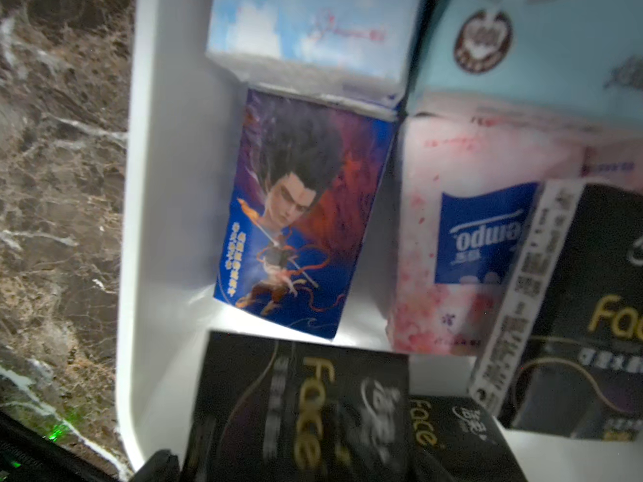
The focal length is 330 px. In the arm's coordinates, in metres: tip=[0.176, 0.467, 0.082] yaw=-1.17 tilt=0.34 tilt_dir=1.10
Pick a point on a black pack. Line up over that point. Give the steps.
Black pack: at (294, 409)
Going straight down, the gripper lands at: (287, 461)
Error right in the picture: about 0.004 m
Error up in the picture: about 0.021 m
Picture right, in the arm's axes = (cos(yaw), sin(yaw)) = (cos(-1.17), sin(-1.17)) = (0.390, -0.921)
Picture up, in the arm's axes = (-sin(yaw), cos(yaw)) = (0.921, 0.390)
Move = error right * picture right + error up * picture up = 0.004 * (0.390, -0.921) + 0.021 * (0.921, 0.390) = (0.021, 0.005) m
Target = tip + move = (0.176, 0.467) + (0.021, 0.005) = (0.197, 0.472) m
Length of the move = sqrt(0.021^2 + 0.005^2) = 0.022 m
Lined up to begin with (within 0.02 m)? 0.022 >= 0.02, so no
